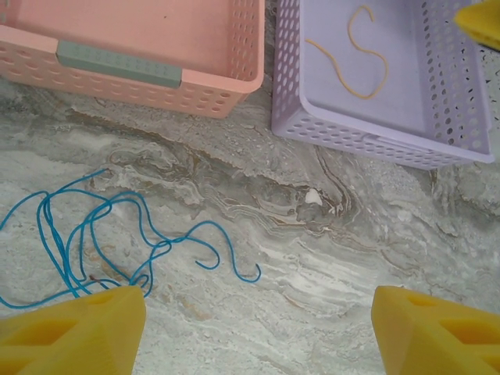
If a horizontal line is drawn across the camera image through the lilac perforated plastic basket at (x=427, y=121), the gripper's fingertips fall below it.
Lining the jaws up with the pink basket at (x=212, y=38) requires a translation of 5 cm to the left and 8 cm up.
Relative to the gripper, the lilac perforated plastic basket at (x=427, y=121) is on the right.
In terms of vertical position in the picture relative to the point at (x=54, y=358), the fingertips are further up.
